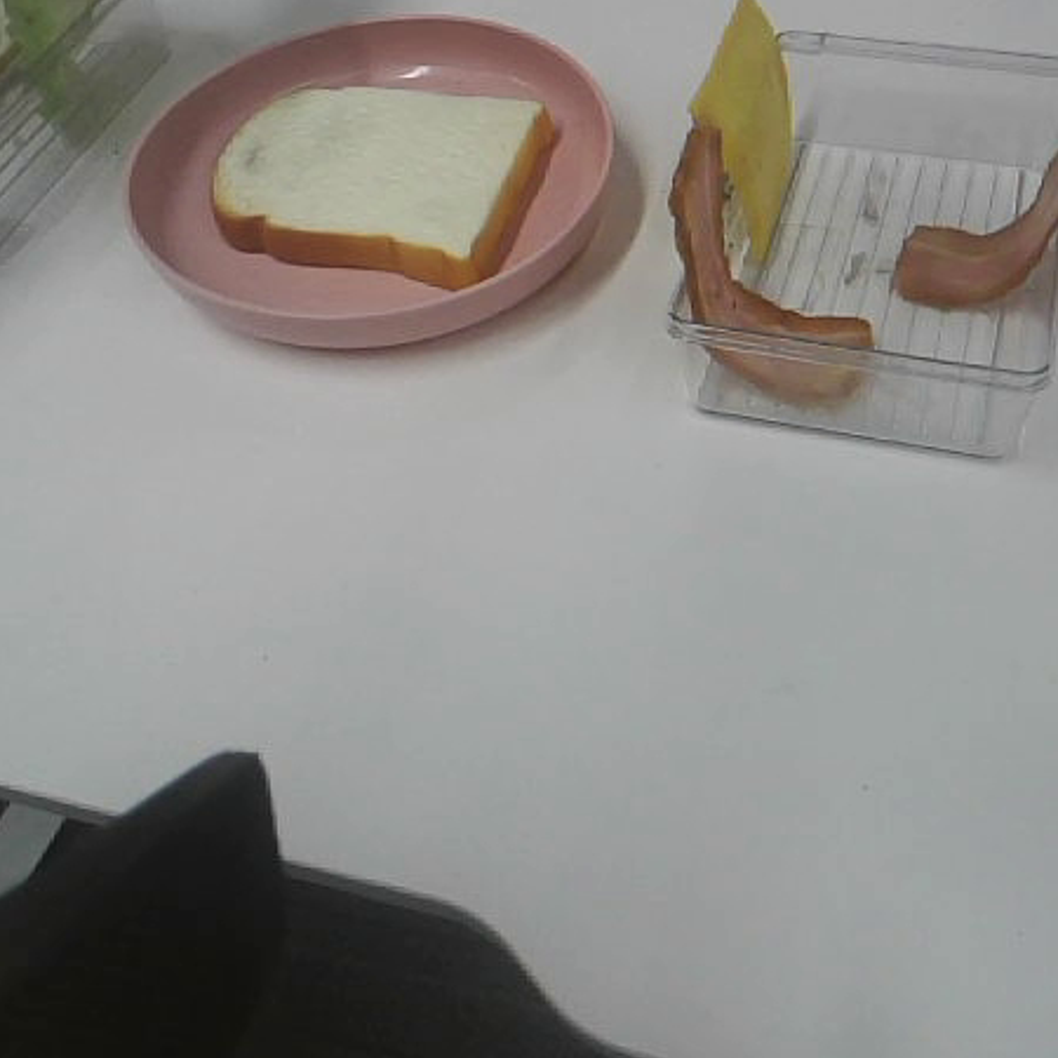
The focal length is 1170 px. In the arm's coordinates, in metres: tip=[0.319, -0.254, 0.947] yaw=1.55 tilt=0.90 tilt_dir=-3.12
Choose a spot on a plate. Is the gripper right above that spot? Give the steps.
Plate: at (325, 306)
Where the gripper would land: (727, 1054)
Offset right in the image: about -0.157 m
Offset up in the image: about 0.277 m
Image right, in the arm's axes = (cos(yaw), sin(yaw)) = (cos(1.55), sin(1.55)) = (0.021, 1.000)
Image up, in the arm's axes = (-sin(yaw), cos(yaw)) = (-1.000, 0.021)
Move = offset right * image right + offset up * image up = -0.157 * (0.021, 1.000) + 0.277 * (-1.000, 0.021) = (-0.280, -0.151) m
Goal = tip + move = (0.319, -0.254) + (-0.280, -0.151) = (0.039, -0.405) m
Distance to move = sqrt((-0.280)^2 + (-0.151)^2) = 0.318 m
Lined up (within 0.02 m)? 0.318 >= 0.02, so no
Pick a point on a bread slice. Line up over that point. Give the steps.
Bread slice: at (410, 182)
Where the gripper would land: (727, 1054)
Offset right in the image: about -0.125 m
Offset up in the image: about 0.328 m
Image right, in the arm's axes = (cos(yaw), sin(yaw)) = (cos(1.55), sin(1.55)) = (0.021, 1.000)
Image up, in the arm's axes = (-sin(yaw), cos(yaw)) = (-1.000, 0.021)
Move = offset right * image right + offset up * image up = -0.125 * (0.021, 1.000) + 0.328 * (-1.000, 0.021) = (-0.331, -0.118) m
Goal = tip + move = (0.319, -0.254) + (-0.331, -0.118) = (-0.012, -0.372) m
Distance to move = sqrt((-0.331)^2 + (-0.118)^2) = 0.351 m
Lined up before the move (within 0.02 m)? 0.351 >= 0.02, so no
